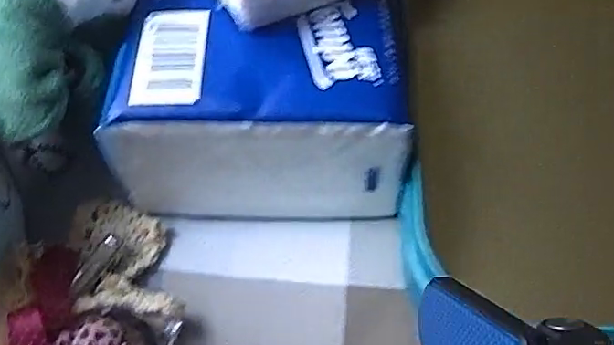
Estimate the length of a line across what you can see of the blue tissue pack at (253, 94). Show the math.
Actual span ≈ 9.4 cm
Endpoints: (113, 71), (409, 120)
Apparent span = √((409 - 113)² + (120 - 71)²) = 300 px
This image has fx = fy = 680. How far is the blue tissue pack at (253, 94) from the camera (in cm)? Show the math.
Depth = focal length · actual span / apparent span = 680 · 9.4 / 300 = 21.3 cm
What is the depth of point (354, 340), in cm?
21.1
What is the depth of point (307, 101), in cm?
20.2
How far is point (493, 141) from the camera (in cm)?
25.2
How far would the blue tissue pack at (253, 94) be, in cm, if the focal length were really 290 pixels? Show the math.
Depth = focal length · actual span / apparent span = 290 · 9.4 / 300 = 9.1 cm
